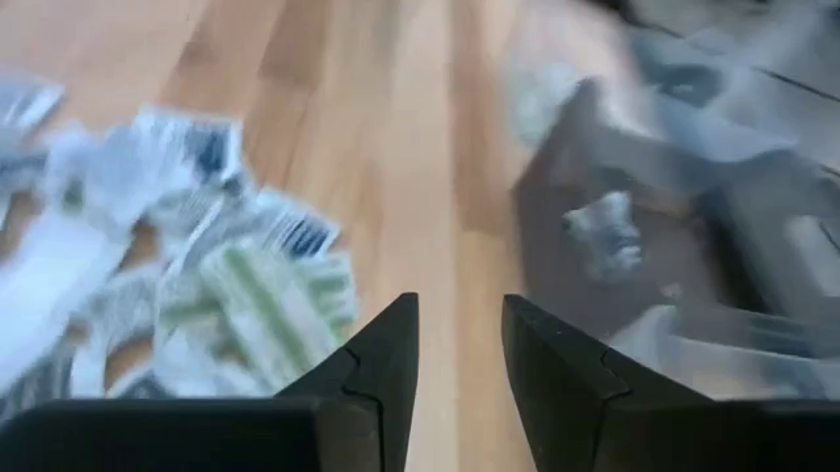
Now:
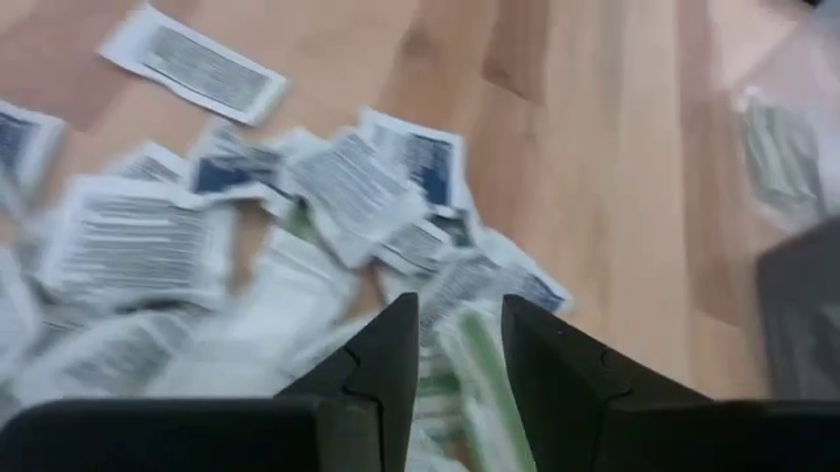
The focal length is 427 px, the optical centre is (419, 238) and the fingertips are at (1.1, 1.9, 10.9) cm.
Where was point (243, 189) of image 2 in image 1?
[13, 176]
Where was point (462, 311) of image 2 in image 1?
[226, 248]
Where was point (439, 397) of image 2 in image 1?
[207, 316]
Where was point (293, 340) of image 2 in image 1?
[72, 293]
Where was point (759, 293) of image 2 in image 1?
[518, 211]
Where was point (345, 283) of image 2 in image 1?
[119, 240]
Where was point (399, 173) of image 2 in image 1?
[175, 151]
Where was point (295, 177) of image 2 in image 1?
[68, 163]
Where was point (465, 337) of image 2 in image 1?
[228, 268]
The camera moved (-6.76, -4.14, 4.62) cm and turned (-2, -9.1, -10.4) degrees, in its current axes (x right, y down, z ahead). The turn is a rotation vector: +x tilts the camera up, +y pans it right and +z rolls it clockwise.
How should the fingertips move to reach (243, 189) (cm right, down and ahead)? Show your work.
Match in image 1: (13, 176)
Lens distortion: small
Corrected for the turn = (13, 176) rotated by (2, 9.1, 10.4) degrees = (140, 110)
Shift in x = 140 − 243 = -103 px
Pixels from centre = 140 − 419 = -279 px
Depth = (focal length × move right − pixels from centre × move ahead) ÷ shift = (427 × (-6.76) − (-279) × 4.62) ÷ (-103) = (-2886.52 − (-1288.98)) ÷ (-103) = -1597.54 ÷ (-103) = 15.5 cm
Right of the camera = (x − centre x) × depth ÷ focal length = (243 − 419) × 15.5 ÷ 427 = -6.4 cm
Down from the camera = (y − centre y) × depth ÷ focal length = (189 − 238) × 15.5 ÷ 427 = -1.8 cm
From the fingertips = (right, down, depth) − fingertips = (-6.4, -1.8, 15.5) − (1.1, 1.9, 10.9) = (-7.5, -3.7, 4.6) cm
Between the fingers? no
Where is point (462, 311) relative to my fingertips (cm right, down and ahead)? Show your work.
Match in image 1: (226, 248)
Lens distortion: small
Corrected for the turn = (226, 248) rotated by (2, 9.1, 10.4) degrees = (305, 206)
Shift in x = 305 − 462 = -157 px
Pixels from centre = 305 − 419 = -114 px
Depth = (focal length × move right − pixels from centre × move ahead) ÷ shift = (427 × (-6.76) − (-114) × 4.62) ÷ (-157) = (-2886.52 − (-526.68)) ÷ (-157) = -2359.84 ÷ (-157) = 15.0 cm
Right of the camera = (x − centre x) × depth ÷ focal length = (462 − 419) × 15.0 ÷ 427 = 1.5 cm
Down from the camera = (y − centre y) × depth ÷ focal length = (311 − 238) × 15.0 ÷ 427 = 2.6 cm
From the fingertips = (right, down, depth) − fingertips = (1.5, 2.6, 15.0) − (1.1, 1.9, 10.9) = (0.4, 0.7, 4.1) cm
Between the fingers? no
